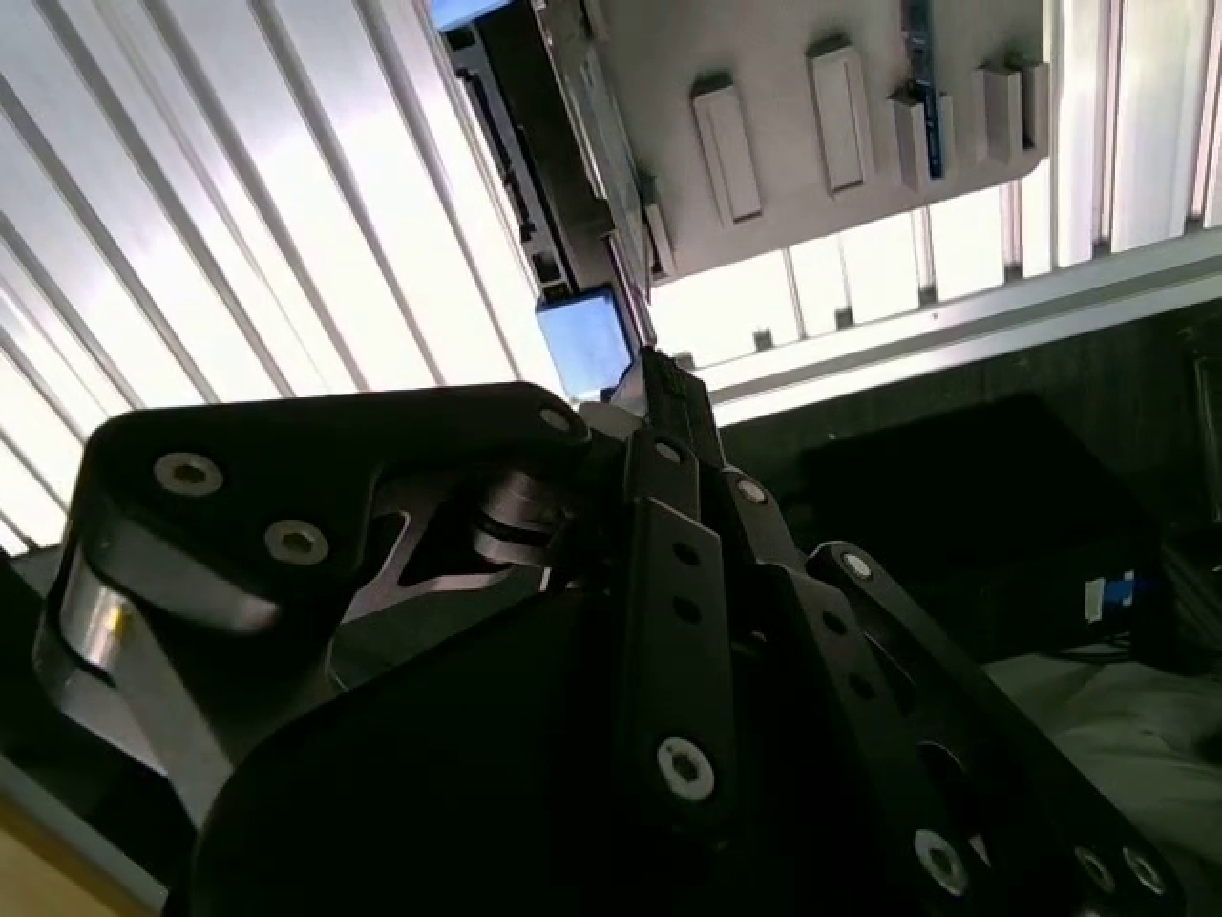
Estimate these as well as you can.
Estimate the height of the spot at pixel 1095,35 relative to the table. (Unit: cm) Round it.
~0 centimeters.
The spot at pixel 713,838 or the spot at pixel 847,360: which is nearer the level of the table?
The spot at pixel 847,360.
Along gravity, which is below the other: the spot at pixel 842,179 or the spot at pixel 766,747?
The spot at pixel 842,179.
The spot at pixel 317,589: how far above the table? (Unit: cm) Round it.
~29 centimeters.
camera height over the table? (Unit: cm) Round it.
~34 centimeters.
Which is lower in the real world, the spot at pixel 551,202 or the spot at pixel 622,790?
The spot at pixel 551,202.
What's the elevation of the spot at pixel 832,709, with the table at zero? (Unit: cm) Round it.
~29 centimeters.
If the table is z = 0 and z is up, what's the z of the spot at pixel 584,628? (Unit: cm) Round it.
~28 centimeters.
